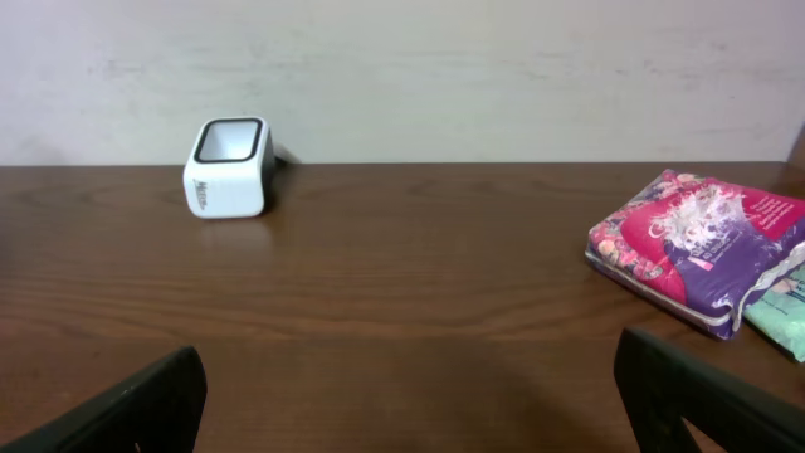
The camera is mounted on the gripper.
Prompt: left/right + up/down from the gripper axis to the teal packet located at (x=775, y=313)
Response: 0.282 metres to the right, 0.116 metres down

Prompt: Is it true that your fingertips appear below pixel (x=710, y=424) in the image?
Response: no

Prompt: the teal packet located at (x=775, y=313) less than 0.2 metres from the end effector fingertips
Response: no

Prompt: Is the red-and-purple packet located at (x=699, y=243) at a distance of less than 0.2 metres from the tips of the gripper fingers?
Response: no

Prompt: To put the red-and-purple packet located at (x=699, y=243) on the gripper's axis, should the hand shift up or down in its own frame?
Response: down

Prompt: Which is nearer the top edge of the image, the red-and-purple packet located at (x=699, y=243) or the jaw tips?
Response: the red-and-purple packet located at (x=699, y=243)

